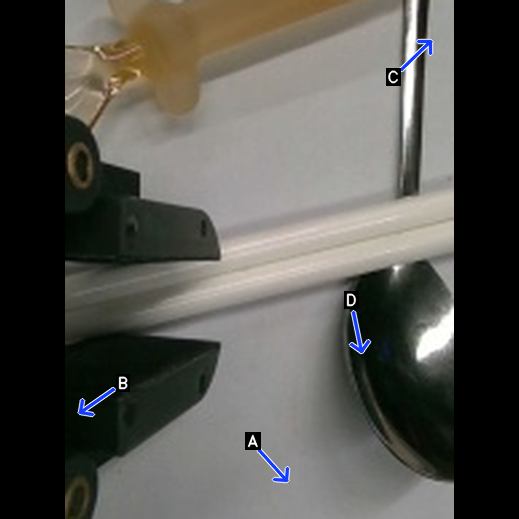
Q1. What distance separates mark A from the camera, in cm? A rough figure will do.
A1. 12cm

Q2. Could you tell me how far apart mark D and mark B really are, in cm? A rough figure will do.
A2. 7cm

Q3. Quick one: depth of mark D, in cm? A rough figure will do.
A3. 12cm

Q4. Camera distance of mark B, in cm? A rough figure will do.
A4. 7cm

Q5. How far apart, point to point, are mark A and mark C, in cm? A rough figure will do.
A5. 11cm

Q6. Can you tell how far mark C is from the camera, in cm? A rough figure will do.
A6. 15cm

